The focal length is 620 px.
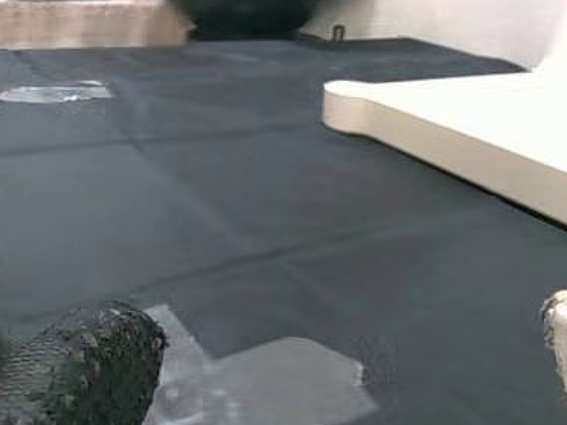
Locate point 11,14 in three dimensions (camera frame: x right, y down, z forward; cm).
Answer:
(-46.7, -34.0, 111.1)

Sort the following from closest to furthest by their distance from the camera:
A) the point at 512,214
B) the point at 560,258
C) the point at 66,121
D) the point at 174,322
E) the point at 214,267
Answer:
1. the point at 174,322
2. the point at 214,267
3. the point at 560,258
4. the point at 512,214
5. the point at 66,121

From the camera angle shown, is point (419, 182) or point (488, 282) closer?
point (488, 282)

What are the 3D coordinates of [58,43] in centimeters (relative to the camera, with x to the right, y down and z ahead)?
(-40.9, -30.8, 117.1)

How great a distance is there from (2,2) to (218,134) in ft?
2.555

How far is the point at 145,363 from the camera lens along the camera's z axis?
97mm

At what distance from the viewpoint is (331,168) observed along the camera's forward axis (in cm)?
46.9

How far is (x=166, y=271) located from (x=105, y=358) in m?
0.233

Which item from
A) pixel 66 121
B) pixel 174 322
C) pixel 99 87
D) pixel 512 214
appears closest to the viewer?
pixel 174 322

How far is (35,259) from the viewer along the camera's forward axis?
31.5cm

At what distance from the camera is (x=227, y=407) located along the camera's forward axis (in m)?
0.225

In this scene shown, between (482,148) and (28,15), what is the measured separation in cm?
94.4

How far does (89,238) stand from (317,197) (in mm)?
152

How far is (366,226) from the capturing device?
380mm

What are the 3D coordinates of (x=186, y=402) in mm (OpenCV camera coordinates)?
(-36, 71, 226)

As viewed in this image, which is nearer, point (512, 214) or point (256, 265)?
point (256, 265)

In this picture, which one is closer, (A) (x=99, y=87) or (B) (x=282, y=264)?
(B) (x=282, y=264)

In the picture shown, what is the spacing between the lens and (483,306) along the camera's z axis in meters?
0.303

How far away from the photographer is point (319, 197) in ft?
1.366

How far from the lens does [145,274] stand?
0.310 metres

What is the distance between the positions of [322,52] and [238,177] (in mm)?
478

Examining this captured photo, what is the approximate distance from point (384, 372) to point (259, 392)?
53mm

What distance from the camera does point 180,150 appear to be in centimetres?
47.4
